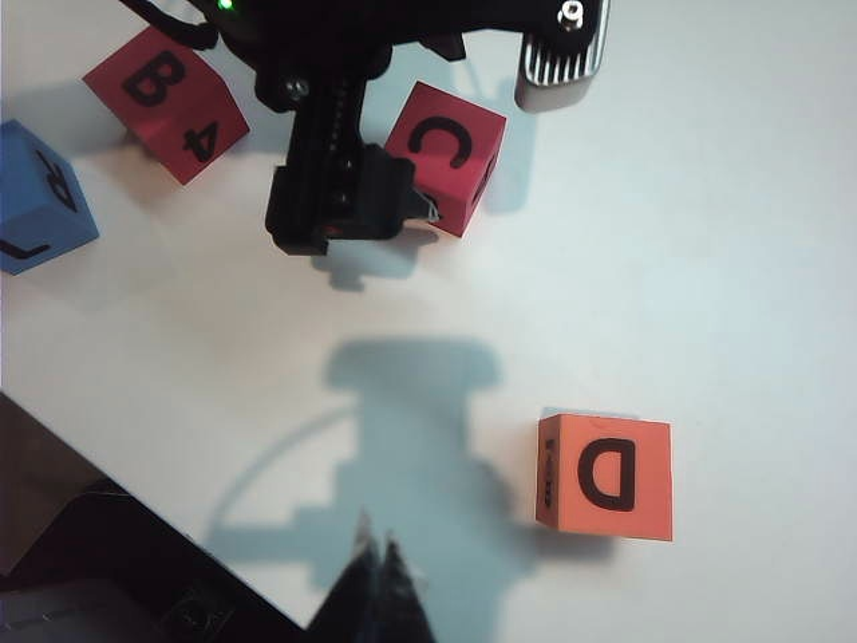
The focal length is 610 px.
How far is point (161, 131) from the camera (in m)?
0.30
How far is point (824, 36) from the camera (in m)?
0.38
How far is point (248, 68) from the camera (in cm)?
36.7
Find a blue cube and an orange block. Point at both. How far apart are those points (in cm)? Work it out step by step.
Blue cube: pixel (46, 220), depth: about 30.4 cm
Orange block: pixel (605, 472), depth: about 27.1 cm
Gap across the image: about 29.4 cm
Depth gap = 30.4 - 27.1 = 3.3 cm
Distance = sqrt(gap across the image^2 + depth gap^2) = sqrt(29.4^2 + 3.3^2) = 29.6 cm
